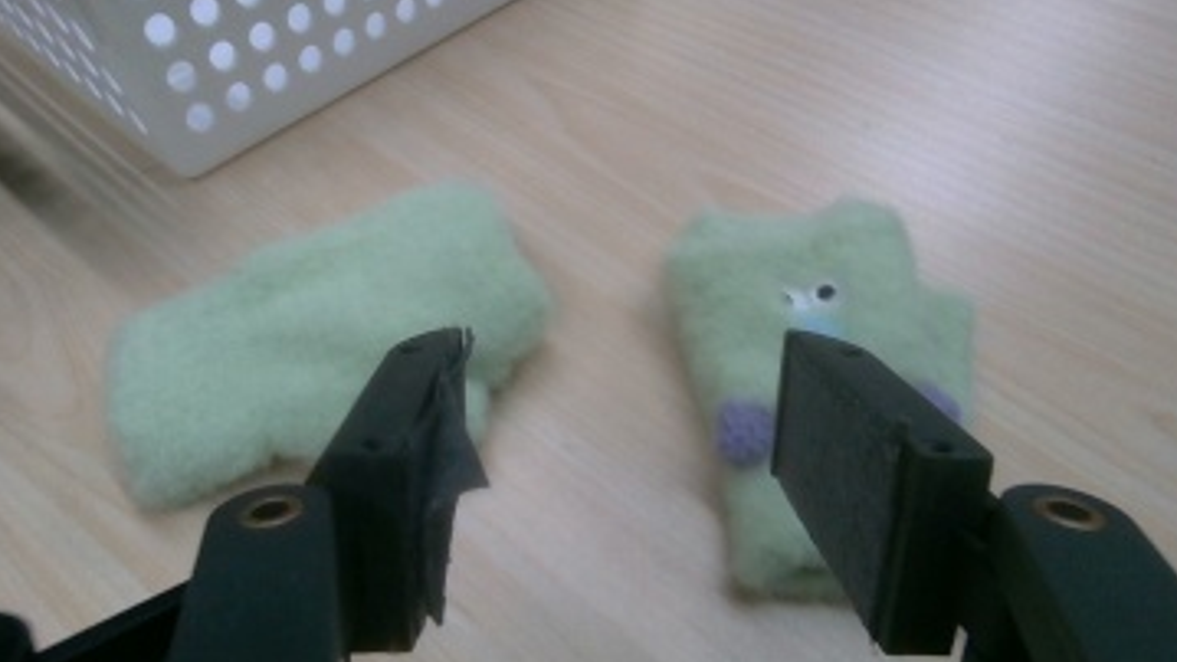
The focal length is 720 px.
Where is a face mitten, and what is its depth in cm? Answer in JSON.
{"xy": [247, 358], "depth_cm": 18.3}
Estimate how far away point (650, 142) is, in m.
0.263
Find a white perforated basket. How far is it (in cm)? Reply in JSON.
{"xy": [208, 34], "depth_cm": 22.2}
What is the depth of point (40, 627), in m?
0.163
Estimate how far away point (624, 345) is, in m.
0.209
